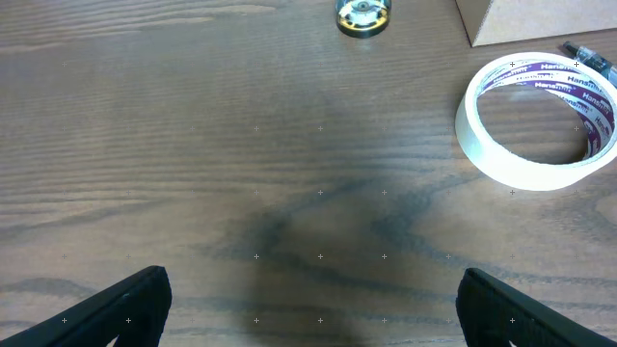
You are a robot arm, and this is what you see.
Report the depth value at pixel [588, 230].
About 181 millimetres
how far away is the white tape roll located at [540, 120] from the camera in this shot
About 212 millimetres
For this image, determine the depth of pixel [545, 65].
About 205 millimetres
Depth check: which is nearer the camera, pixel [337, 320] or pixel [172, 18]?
Pixel [337, 320]
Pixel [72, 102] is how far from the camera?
About 278 millimetres
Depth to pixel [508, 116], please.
About 216 millimetres
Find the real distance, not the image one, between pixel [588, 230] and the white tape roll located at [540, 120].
About 77 millimetres
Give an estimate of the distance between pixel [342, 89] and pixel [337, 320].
About 164 millimetres
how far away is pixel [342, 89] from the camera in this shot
About 244 millimetres
